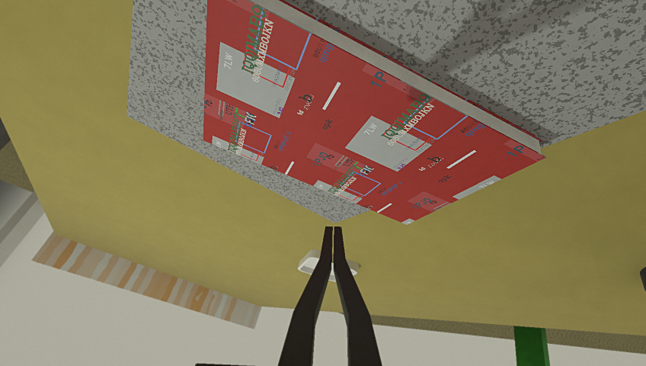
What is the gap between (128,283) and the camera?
1.283 m

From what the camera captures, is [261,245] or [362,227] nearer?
[362,227]

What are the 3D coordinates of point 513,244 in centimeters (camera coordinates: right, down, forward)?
(22.3, 7.2, 34.8)

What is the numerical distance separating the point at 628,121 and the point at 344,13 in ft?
0.610

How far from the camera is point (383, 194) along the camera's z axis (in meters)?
0.291

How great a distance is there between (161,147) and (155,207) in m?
0.257

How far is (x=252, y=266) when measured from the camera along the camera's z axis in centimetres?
79.6

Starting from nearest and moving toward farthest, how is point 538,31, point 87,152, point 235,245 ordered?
point 538,31 → point 87,152 → point 235,245

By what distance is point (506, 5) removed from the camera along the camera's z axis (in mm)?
146

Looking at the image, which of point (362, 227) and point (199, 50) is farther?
point (362, 227)

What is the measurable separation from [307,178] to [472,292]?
0.419 metres

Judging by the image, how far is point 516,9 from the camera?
0.479 ft

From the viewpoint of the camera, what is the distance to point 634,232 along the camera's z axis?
0.900 feet

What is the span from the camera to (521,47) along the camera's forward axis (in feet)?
0.527

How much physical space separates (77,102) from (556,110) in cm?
43.1

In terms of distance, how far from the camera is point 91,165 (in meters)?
0.459

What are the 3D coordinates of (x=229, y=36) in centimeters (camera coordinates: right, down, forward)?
(-5.7, -8.9, 18.0)
